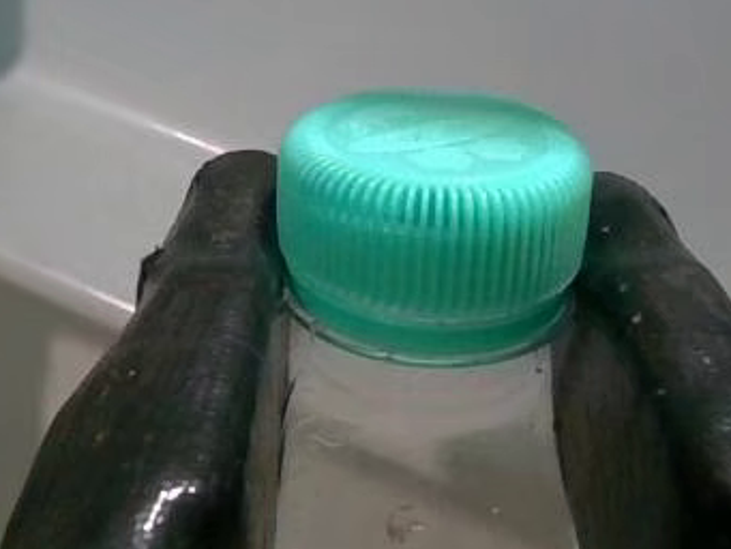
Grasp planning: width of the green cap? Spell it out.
three centimetres

